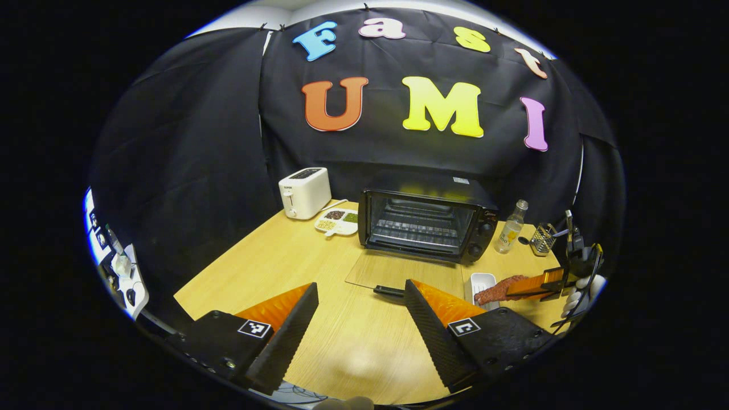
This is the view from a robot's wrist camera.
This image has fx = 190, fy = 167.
Operator: I'm trying to figure out if the surface at [220, 187] or the dark handle seen at [389, 291] is closer to the camera. Which?
Robot: That's the dark handle seen at [389, 291].
Operator: What's the range from the camera to the surface at [341, 314]?
Robot: It's about 11.9 inches away.
Operator: is the surface at [254, 218] further away than 70 inches from cam
Robot: No
Operator: Please identify which of the electric oven seen at [427, 228] and the wooden counter seen at [273, 267] is nearest the camera.
Robot: Closer: the wooden counter
